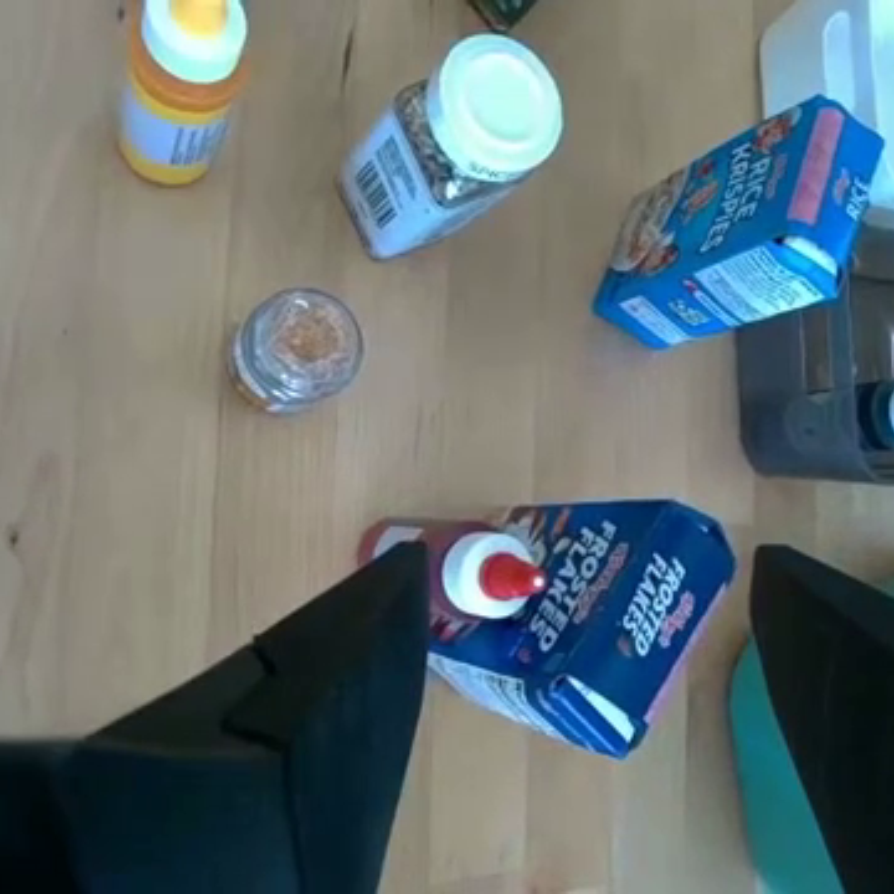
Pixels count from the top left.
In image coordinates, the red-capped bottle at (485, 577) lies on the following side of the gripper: left.
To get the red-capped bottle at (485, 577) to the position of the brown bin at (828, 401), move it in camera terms 15.9 centimeters right, 6.3 centimeters up and 13.4 centimeters forward.
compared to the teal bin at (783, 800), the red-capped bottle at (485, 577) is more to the left in this shot.
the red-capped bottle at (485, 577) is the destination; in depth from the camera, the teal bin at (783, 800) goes closer
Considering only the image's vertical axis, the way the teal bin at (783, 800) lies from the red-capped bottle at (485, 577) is down.
